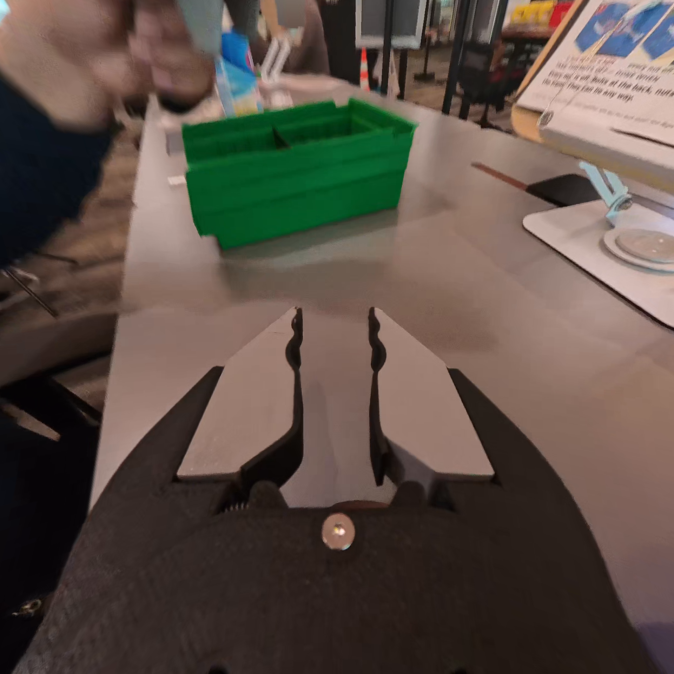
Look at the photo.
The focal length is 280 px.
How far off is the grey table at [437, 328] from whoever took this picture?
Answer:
around 0.268 meters
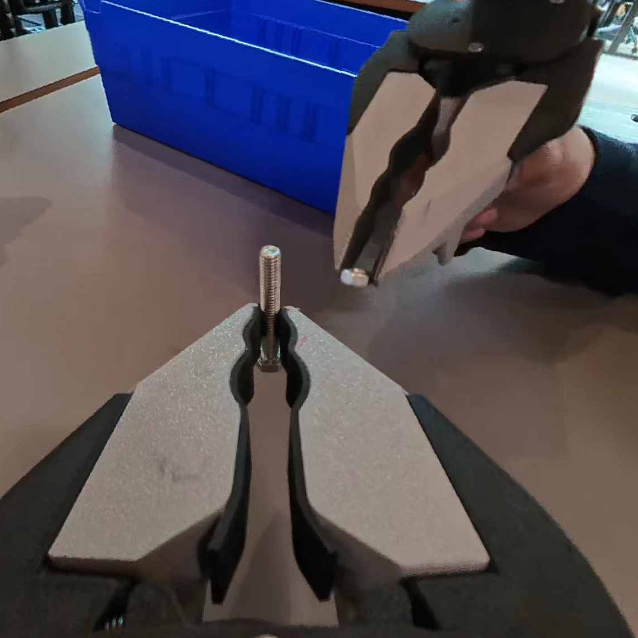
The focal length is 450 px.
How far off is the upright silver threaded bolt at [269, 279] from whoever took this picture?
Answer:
around 0.128 meters
